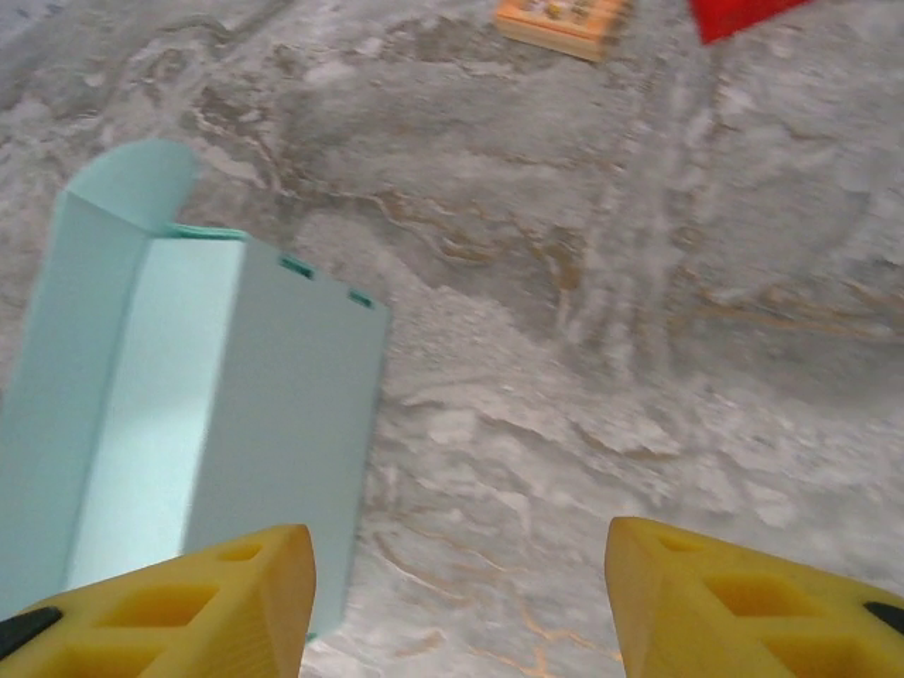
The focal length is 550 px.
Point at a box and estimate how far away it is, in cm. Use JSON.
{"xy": [212, 424], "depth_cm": 17.2}
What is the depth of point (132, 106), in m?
0.421
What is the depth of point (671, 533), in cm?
8.3
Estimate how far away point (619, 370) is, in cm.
21.7
